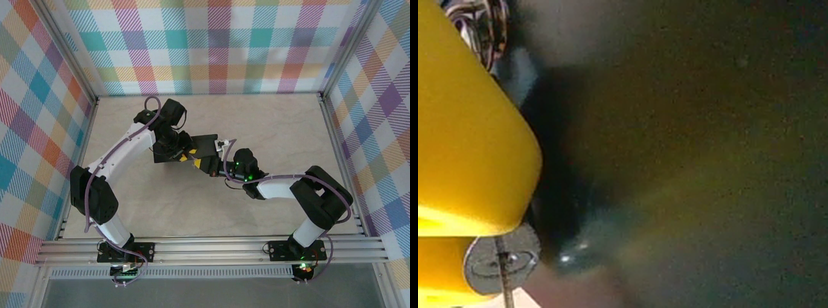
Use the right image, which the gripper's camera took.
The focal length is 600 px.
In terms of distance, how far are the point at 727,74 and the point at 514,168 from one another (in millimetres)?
41

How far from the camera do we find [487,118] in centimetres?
8.7

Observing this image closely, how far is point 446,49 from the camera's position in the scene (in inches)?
3.25

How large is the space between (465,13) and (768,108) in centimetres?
8.3

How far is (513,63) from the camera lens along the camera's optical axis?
0.11 m

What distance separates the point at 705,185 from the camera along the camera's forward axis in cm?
6.4

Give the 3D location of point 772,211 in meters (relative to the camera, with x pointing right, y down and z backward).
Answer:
(0.013, 0.005, -0.056)

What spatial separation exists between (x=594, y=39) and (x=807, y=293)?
0.04 meters

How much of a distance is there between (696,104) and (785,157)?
0.042 ft

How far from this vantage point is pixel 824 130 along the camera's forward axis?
52mm

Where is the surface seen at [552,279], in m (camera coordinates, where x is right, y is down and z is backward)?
(-0.012, 0.021, -0.099)

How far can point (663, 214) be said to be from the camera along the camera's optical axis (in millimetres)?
70

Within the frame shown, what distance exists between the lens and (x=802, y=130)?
0.175 feet

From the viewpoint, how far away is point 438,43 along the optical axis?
0.08 meters

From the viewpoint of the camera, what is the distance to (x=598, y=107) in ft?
0.27

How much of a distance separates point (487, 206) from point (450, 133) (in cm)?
1.2

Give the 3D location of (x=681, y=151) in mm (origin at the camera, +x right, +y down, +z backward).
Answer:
(6, 0, -67)

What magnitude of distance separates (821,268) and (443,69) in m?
0.06
